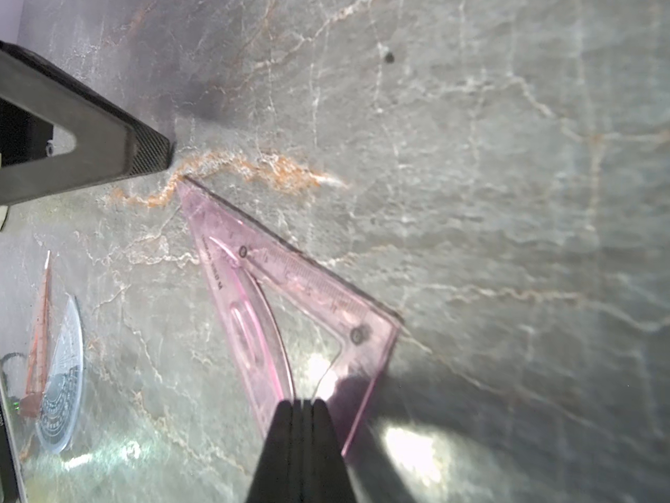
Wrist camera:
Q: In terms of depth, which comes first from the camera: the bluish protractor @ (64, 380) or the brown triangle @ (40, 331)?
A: The bluish protractor.
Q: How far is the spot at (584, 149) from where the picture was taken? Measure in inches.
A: Approx. 2.9 in.
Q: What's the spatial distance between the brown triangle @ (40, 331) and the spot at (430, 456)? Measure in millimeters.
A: Approx. 321 mm.
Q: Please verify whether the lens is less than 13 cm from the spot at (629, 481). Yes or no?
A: Yes.
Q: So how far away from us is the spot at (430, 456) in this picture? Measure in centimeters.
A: Approx. 9.1 cm.
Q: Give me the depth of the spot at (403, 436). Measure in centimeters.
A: Approx. 9.5 cm.
